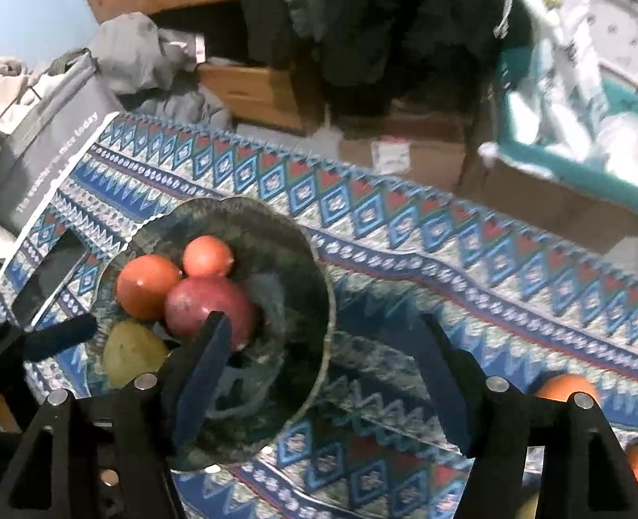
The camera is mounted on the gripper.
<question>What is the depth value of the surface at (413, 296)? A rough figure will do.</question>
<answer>Estimated at 0.23m.</answer>
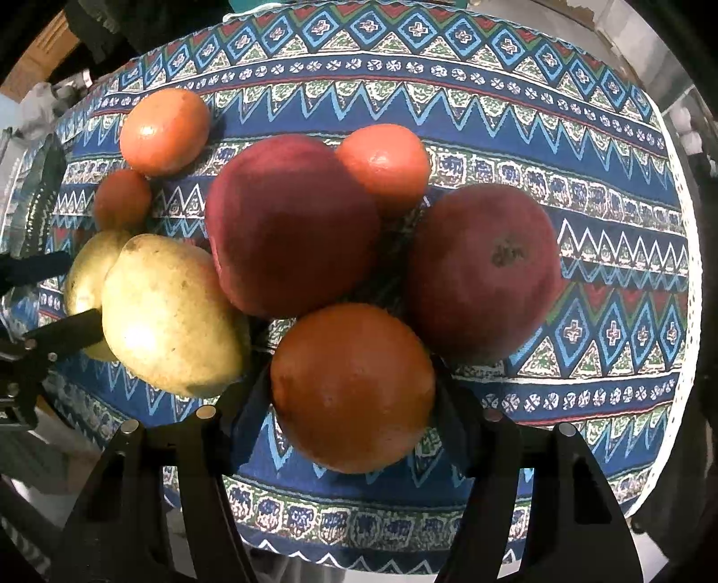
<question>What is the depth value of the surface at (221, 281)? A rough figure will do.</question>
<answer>Estimated at 0.09m.</answer>
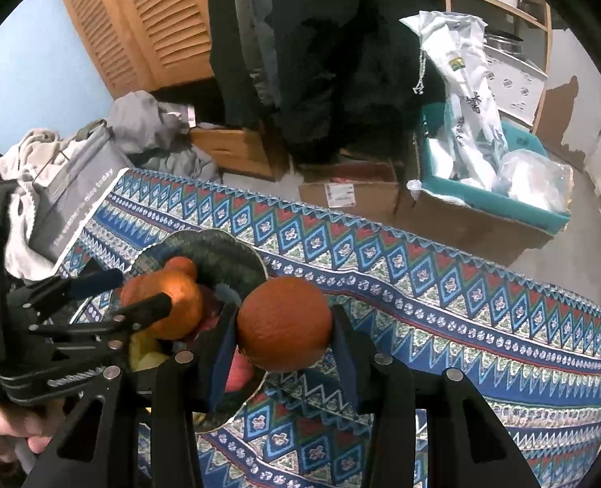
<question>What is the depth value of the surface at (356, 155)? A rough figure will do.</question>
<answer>Estimated at 0.72m.</answer>
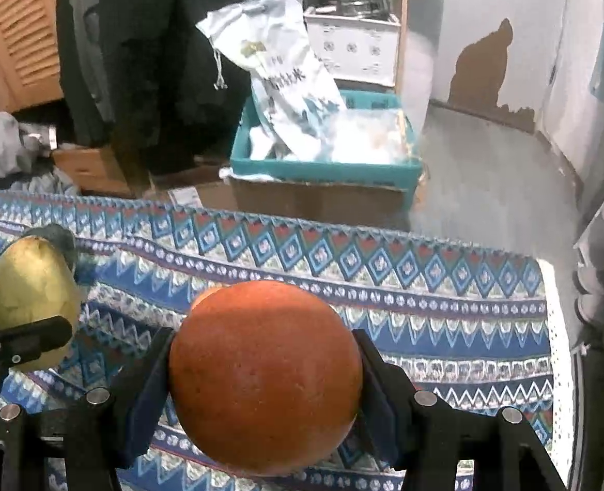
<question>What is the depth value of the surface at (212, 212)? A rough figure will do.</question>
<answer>Estimated at 0.41m.</answer>
